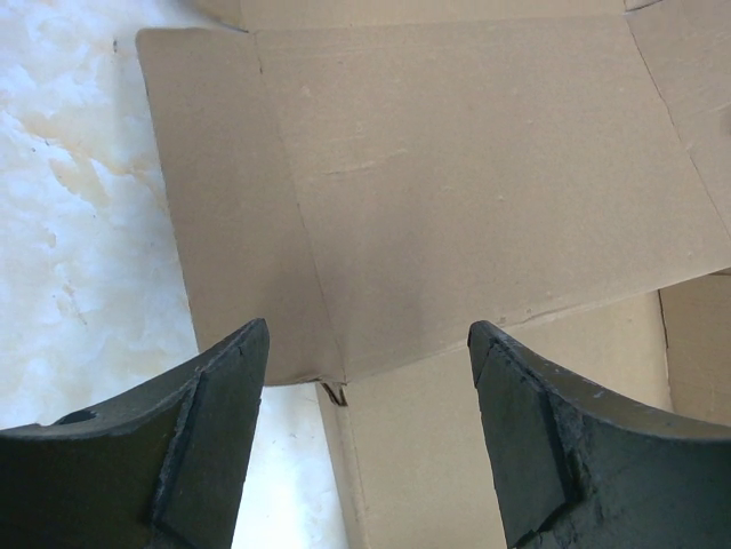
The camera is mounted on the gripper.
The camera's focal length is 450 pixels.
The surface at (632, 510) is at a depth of 6.1 centimeters.
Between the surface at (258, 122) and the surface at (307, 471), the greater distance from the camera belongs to the surface at (307, 471).
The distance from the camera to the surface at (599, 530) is 7.1 centimeters.
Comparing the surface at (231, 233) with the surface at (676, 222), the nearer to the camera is the surface at (231, 233).
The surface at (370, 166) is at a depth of 21.3 centimeters.
